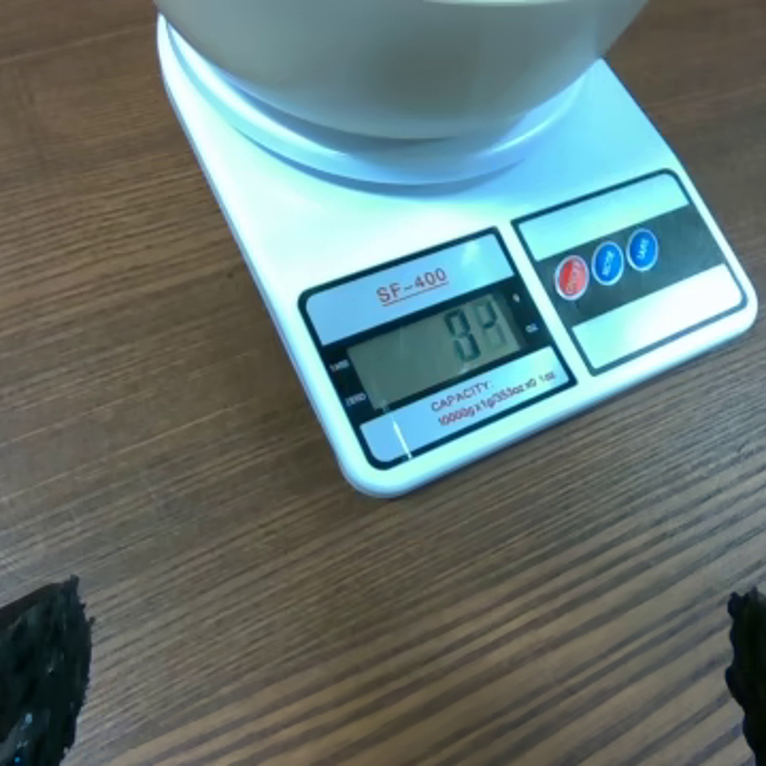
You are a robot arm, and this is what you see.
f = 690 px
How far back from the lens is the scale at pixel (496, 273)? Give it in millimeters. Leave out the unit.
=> 213
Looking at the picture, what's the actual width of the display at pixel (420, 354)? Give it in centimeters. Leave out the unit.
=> 1.9
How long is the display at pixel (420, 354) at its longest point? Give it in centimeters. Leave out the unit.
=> 5.0
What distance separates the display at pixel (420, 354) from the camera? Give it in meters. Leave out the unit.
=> 0.200
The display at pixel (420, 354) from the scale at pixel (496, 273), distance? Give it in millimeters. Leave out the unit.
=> 37
